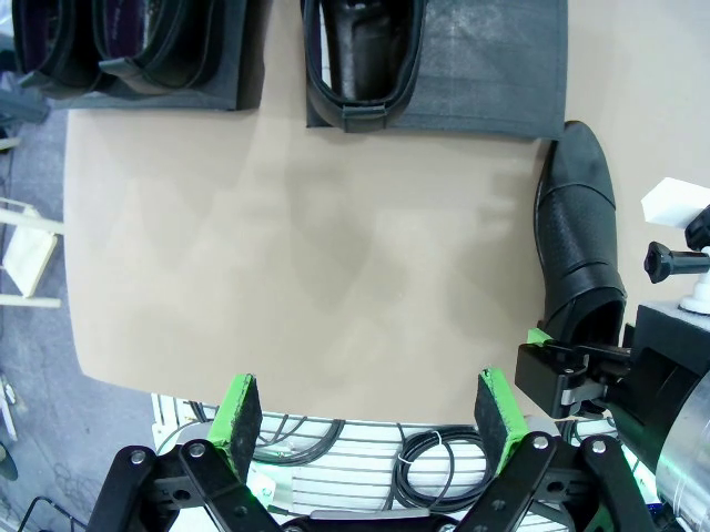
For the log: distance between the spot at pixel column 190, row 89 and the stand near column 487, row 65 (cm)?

About 23.8 cm apart.

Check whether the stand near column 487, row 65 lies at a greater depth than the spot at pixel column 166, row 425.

no

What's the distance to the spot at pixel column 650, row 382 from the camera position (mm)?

Maybe 146 mm.

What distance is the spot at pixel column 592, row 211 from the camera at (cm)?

31.3 cm from the camera.

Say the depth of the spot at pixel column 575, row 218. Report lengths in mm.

Approximately 310 mm.

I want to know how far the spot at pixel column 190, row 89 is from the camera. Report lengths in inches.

It's 11.3 in away.

